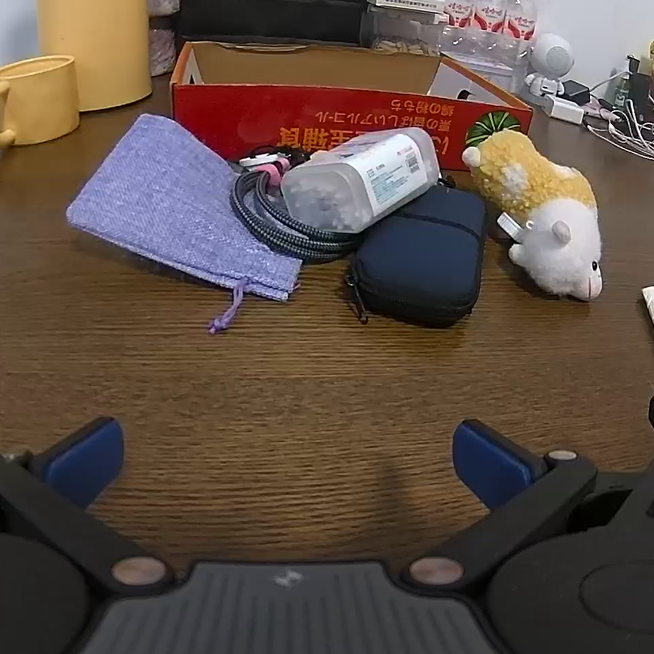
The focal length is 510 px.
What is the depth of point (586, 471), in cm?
8.4
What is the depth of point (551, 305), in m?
0.293
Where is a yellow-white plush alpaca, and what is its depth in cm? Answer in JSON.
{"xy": [541, 207], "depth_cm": 30.2}
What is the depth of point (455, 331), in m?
0.267
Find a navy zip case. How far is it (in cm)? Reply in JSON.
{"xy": [425, 255], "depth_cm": 27.3}
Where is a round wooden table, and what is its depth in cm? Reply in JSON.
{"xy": [17, 357], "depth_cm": 22.9}
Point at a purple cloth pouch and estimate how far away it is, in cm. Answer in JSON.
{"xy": [180, 207], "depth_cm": 28.4}
